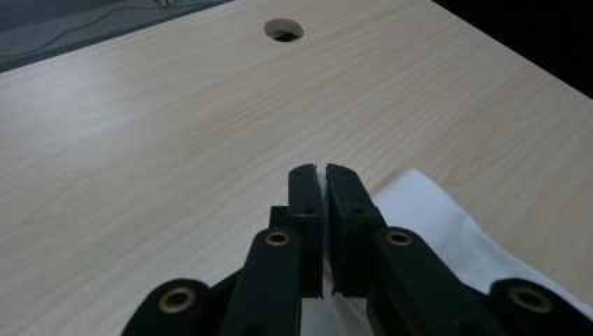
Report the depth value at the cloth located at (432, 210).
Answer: It's about 24.2 cm away.
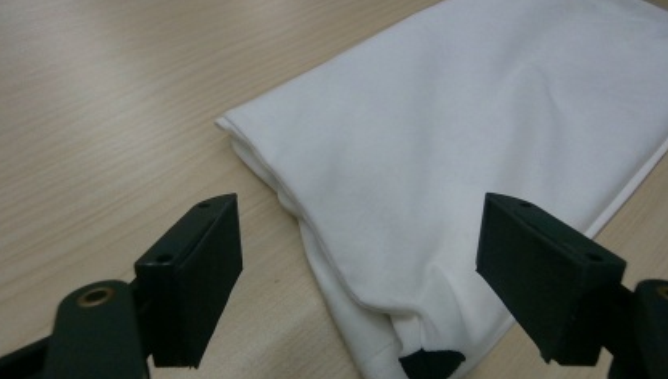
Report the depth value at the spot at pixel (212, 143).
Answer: It's about 20.2 cm away.
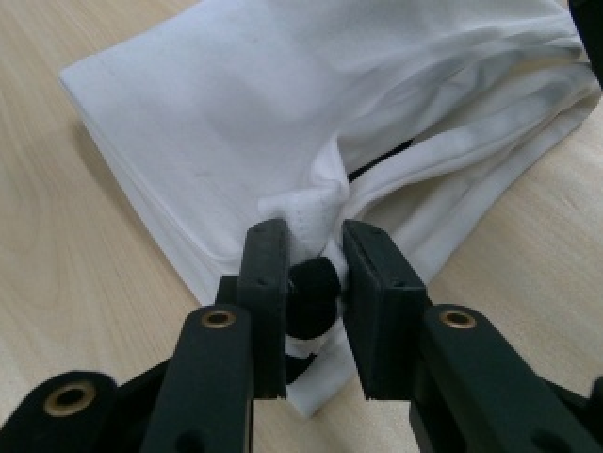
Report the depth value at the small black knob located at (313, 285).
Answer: It's about 9.1 cm away.
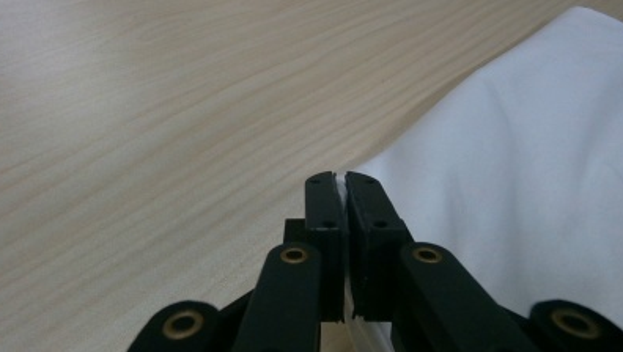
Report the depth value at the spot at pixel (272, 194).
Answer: It's about 16.5 cm away.
